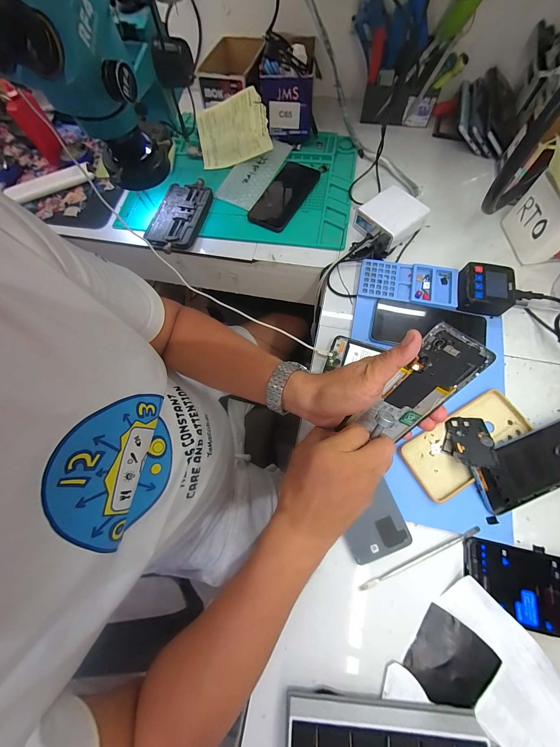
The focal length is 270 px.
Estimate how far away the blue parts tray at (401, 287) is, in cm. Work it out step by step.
Edge pixels: (359, 277), (457, 289)
Real size ≈ 16.1 cm
Apparent size = √((457 − 359)² + (289 − 277)²) = 99 px
Distance from the camera = focal length × real size ÷ apparent size = 270 × 16.1 ÷ 99 = 43.9 cm
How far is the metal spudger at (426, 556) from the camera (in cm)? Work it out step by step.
Edge pixels: (358, 589), (478, 527)
Real size ≈ 16.3 cm
Apparent size = √((478 − 358)² + (589 − 527)²) = 135 px
Distance from the camera = focal length × real size ÷ apparent size = 270 × 16.3 ÷ 135 = 32.6 cm
